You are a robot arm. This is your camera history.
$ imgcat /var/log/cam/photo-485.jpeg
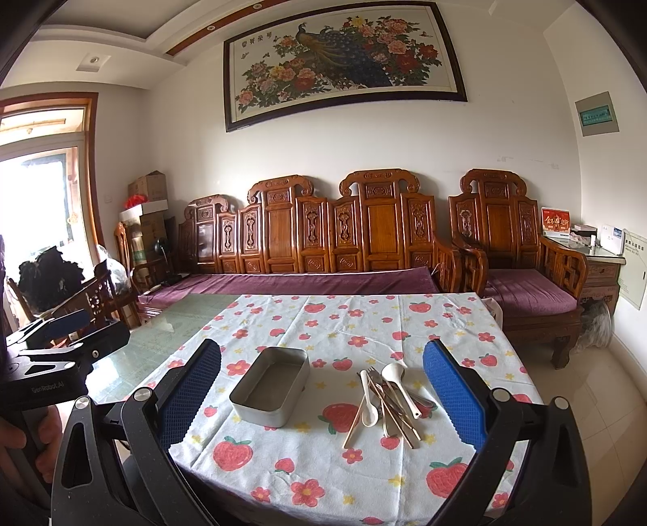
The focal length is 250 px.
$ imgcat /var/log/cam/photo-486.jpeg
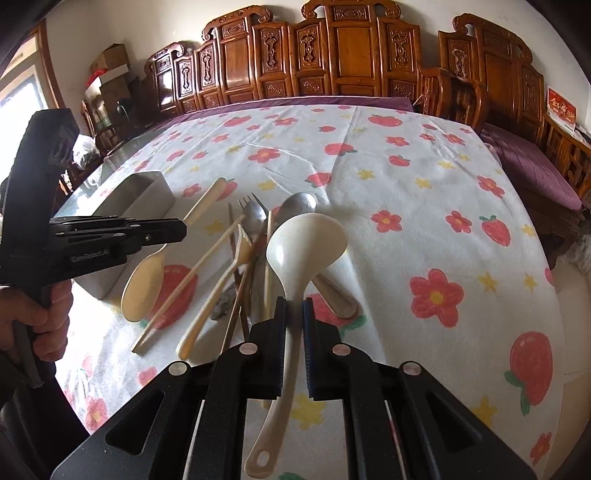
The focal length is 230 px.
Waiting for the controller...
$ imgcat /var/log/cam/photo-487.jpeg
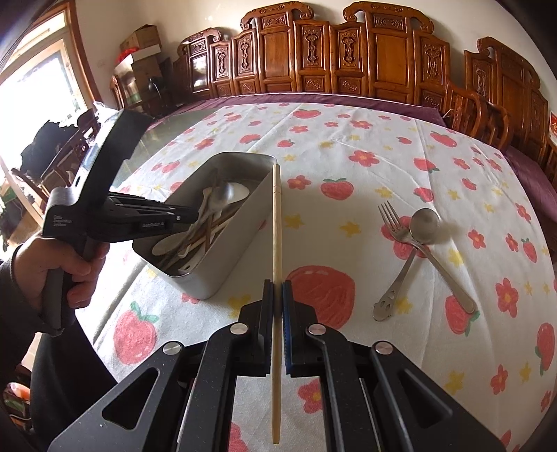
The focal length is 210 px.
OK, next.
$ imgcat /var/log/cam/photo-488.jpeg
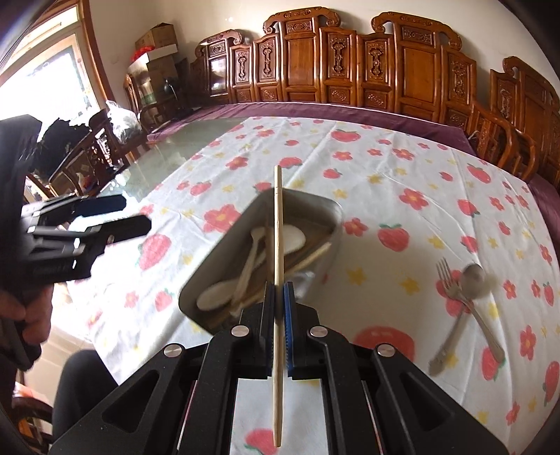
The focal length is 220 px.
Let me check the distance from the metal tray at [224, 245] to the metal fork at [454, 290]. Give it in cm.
30.7 cm

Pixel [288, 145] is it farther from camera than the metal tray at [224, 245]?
yes

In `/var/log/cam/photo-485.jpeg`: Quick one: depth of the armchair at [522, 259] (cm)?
126.2 cm

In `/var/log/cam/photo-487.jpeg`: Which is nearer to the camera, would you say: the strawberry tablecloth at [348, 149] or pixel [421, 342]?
pixel [421, 342]

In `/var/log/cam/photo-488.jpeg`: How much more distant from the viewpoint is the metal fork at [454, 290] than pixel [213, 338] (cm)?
13.3 cm

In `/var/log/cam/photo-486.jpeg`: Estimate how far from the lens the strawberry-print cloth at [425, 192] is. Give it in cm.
25.4 cm

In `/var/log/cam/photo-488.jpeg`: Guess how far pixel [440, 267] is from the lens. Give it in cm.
23.3 cm

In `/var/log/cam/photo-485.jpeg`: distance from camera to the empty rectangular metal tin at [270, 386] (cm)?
54.0 cm

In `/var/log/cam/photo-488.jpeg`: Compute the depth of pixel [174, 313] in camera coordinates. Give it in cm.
25.4 cm

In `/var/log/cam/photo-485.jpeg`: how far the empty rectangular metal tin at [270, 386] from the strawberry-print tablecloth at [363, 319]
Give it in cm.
38.6 cm

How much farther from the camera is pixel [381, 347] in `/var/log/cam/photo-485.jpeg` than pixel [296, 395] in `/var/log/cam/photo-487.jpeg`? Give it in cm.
49.8 cm

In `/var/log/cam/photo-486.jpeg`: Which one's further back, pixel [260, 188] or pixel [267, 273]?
pixel [260, 188]

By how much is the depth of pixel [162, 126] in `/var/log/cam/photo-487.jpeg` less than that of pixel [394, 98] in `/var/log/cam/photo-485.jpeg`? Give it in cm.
54.2 cm

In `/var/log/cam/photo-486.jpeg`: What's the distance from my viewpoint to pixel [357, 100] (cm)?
87.1 cm

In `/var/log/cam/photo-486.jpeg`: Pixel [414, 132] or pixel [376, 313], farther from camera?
pixel [414, 132]

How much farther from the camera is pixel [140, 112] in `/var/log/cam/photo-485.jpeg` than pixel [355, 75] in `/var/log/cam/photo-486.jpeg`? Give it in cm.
91.9 cm

